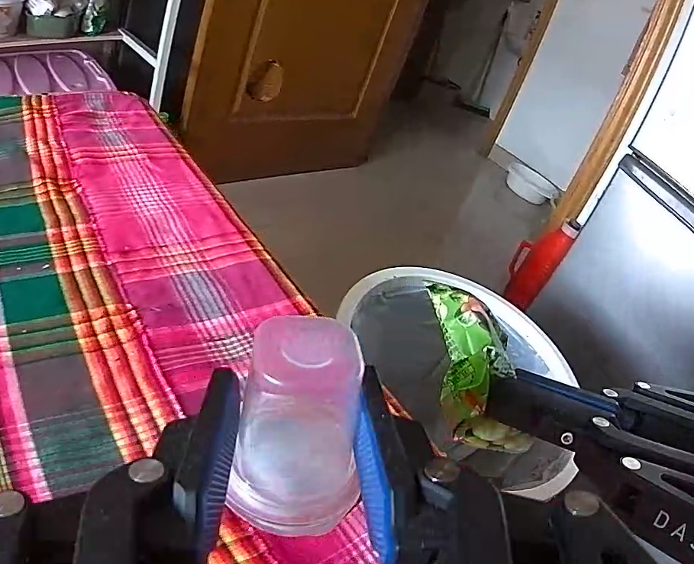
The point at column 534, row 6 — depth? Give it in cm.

300.3 centimetres

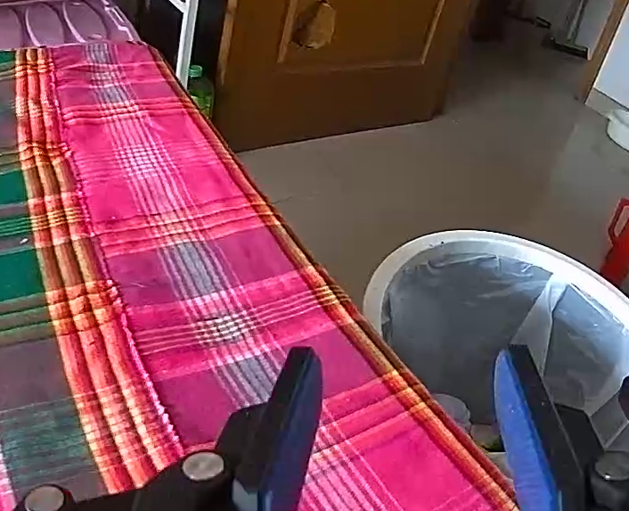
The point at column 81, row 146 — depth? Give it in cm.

33.0 centimetres

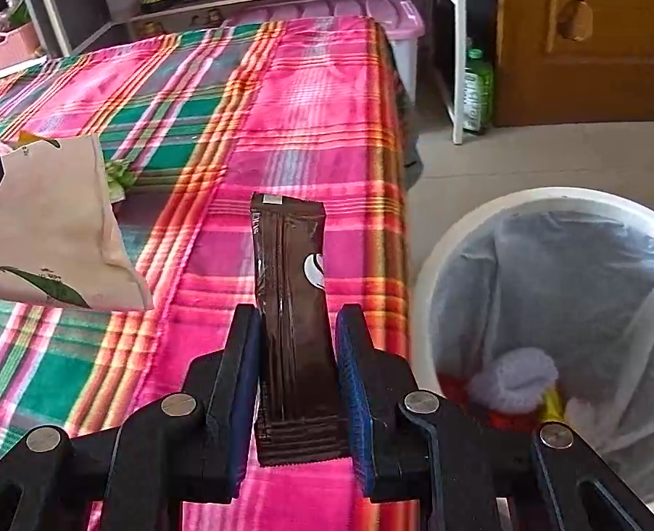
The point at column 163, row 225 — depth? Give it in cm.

26.0 centimetres

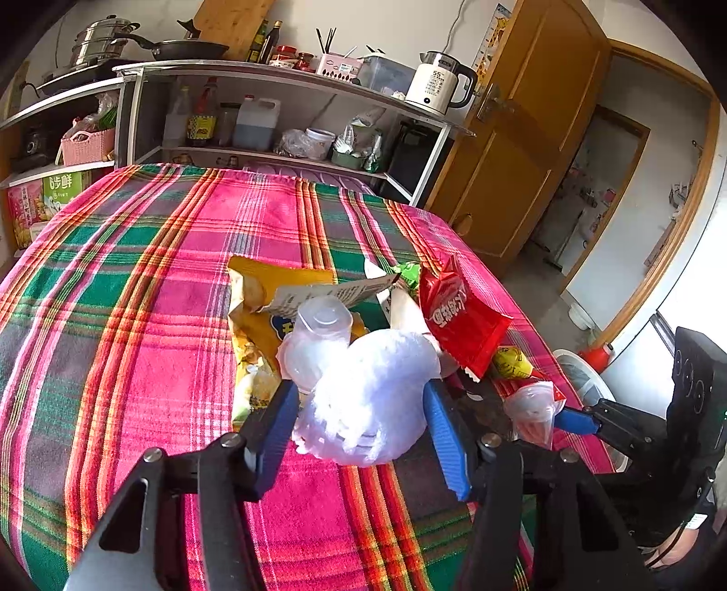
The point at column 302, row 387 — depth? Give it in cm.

14.3 centimetres

